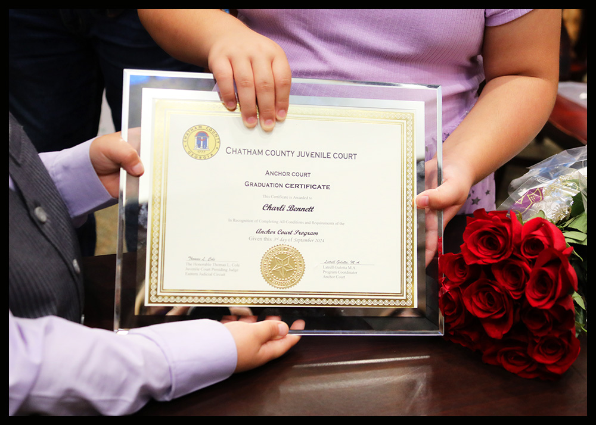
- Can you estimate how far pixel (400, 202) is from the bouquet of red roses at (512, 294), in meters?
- 0.144 m.
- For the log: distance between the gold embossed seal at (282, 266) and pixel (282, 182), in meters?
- 0.086 m.
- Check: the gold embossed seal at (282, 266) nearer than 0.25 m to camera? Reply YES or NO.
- NO.
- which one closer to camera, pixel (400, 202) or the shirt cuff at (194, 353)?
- The shirt cuff at (194, 353).
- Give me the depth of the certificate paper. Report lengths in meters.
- 0.621 m.
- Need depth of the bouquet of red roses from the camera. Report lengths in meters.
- 0.574 m.
